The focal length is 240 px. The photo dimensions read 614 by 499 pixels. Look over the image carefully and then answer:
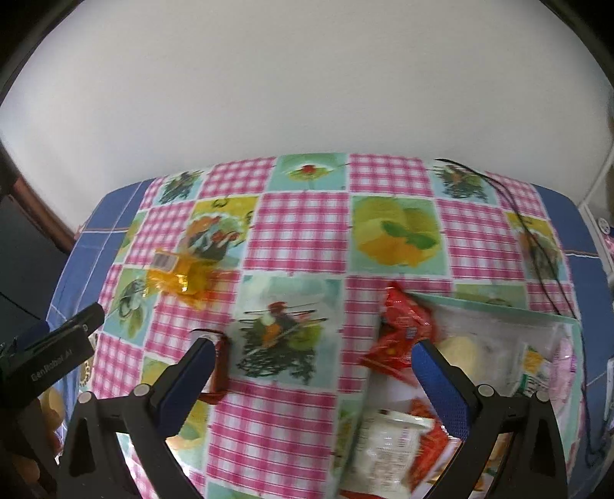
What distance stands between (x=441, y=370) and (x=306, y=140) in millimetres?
370

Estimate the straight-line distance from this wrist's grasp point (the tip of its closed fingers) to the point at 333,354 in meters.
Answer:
0.102

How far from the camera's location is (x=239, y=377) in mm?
216

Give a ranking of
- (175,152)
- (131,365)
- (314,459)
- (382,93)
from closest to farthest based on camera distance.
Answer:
(314,459) → (131,365) → (382,93) → (175,152)

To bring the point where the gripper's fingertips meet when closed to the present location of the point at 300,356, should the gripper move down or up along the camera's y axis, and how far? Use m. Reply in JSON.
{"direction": "down", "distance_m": 0.048}

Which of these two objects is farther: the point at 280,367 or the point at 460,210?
the point at 460,210

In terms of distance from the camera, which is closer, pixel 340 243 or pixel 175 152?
pixel 340 243

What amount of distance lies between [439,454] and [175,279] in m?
0.324

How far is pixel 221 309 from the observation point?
0.840 feet

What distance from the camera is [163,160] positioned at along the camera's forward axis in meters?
0.393

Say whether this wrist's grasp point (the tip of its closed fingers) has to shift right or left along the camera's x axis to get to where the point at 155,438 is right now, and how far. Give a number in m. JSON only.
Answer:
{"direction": "left", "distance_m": 0.044}

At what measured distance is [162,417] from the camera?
55 millimetres

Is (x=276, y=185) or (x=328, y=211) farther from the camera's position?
(x=276, y=185)

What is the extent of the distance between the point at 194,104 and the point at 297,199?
0.265 meters

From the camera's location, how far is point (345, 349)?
0.719 ft

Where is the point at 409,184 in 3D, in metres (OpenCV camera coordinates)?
(0.141, -0.124, 0.303)

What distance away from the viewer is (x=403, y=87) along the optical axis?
24.5cm

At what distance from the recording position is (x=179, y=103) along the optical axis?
0.292m

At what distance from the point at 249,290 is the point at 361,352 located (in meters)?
0.140

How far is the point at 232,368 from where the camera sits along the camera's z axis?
22.2cm

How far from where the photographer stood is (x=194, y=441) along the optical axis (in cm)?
18.2

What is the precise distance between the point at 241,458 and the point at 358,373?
0.149 meters

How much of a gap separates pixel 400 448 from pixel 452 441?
5.7cm

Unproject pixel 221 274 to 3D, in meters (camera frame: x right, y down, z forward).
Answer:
(-0.110, 0.005, 0.278)

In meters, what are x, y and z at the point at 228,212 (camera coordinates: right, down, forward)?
(-0.119, -0.084, 0.320)

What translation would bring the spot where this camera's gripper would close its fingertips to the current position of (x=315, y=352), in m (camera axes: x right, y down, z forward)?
(0.003, 0.044, 0.093)

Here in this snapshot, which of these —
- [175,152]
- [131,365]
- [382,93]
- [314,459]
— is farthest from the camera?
[175,152]
